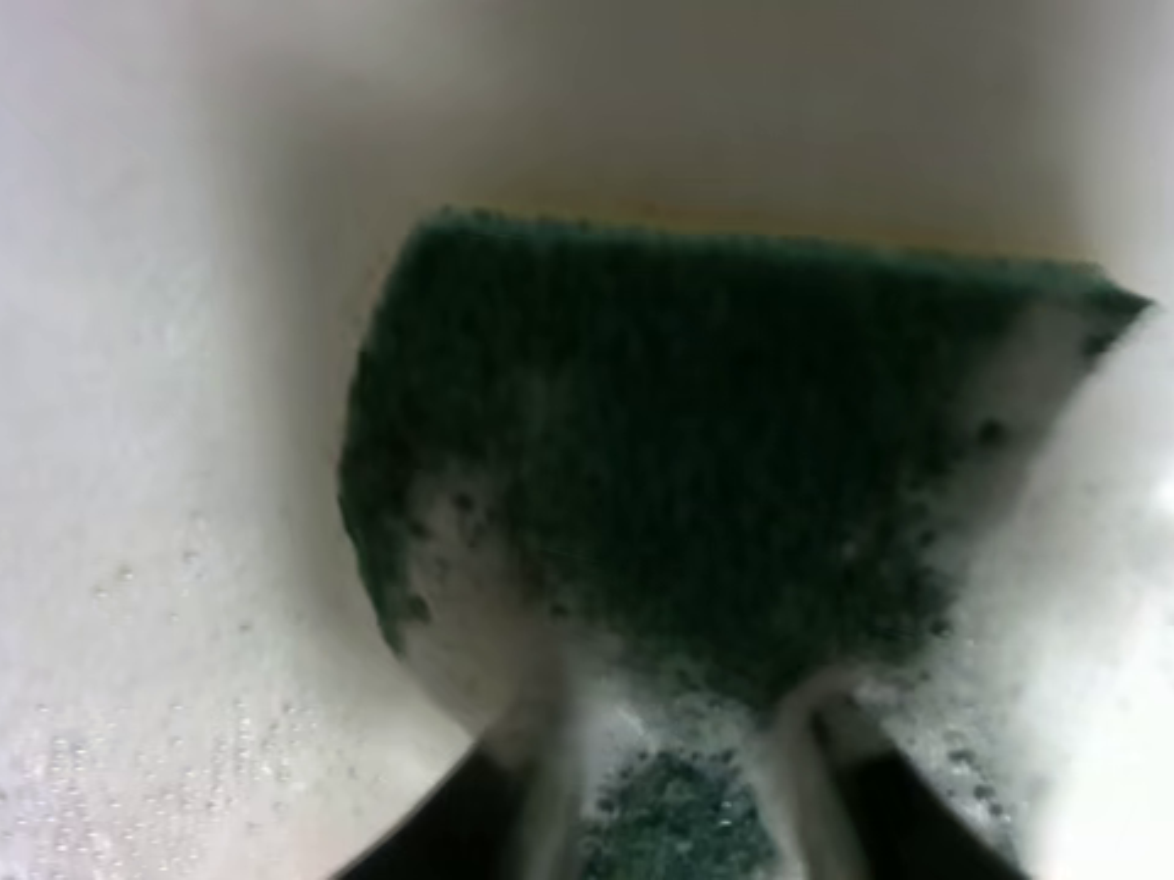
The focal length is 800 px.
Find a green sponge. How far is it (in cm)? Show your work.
Pixel: (693, 387)
Edge pixels: (715, 694), (756, 239)
Span in the image = √((756 − 715)² + (694 − 239)²) = 457 px
True span ≈ 4.7 cm
Distance from the camera = focal length × true span ÷ span in the image = 800 × 4.7 ÷ 457 = 8.2 cm
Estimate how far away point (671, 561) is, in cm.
7.9
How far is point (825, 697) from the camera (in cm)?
8.8
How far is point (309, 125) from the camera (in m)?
0.079
